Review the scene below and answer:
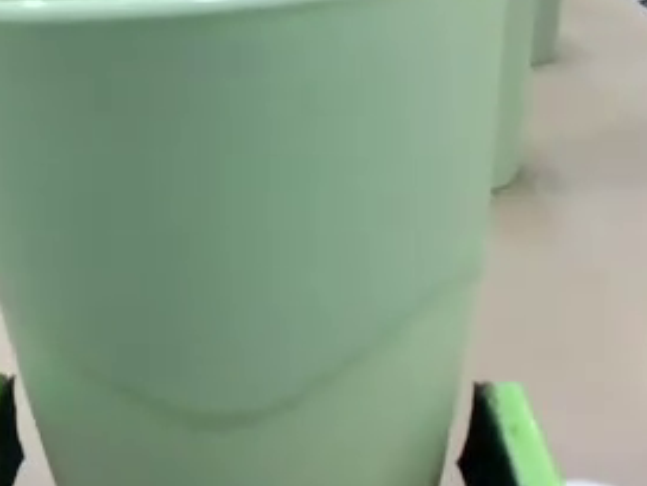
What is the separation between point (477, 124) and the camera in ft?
0.35

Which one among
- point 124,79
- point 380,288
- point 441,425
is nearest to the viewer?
point 124,79

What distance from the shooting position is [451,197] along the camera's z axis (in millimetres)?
108

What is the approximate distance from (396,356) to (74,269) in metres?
0.04

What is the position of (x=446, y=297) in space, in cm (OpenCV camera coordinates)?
(1.7, 0.8, 11.7)

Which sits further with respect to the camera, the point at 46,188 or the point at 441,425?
the point at 441,425

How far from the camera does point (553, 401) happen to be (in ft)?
0.91

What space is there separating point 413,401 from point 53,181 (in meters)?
0.06

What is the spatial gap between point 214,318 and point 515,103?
0.34 meters

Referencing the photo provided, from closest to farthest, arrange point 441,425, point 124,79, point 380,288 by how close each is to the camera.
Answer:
1. point 124,79
2. point 380,288
3. point 441,425

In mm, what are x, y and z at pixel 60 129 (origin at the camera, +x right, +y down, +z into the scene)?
(-29, -12, 89)

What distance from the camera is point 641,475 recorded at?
24.3 centimetres

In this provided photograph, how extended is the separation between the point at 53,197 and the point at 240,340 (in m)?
0.03

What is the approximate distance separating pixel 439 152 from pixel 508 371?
0.681ft

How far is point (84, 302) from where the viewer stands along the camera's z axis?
0.10m

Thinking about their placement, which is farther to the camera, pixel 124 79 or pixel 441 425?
pixel 441 425

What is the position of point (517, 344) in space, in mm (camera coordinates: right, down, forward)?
(73, 38, 309)

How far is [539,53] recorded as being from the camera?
632mm

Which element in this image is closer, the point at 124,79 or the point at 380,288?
the point at 124,79

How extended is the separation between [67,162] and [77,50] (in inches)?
0.54

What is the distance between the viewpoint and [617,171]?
449 mm

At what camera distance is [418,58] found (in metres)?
0.09

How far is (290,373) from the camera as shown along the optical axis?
106 millimetres
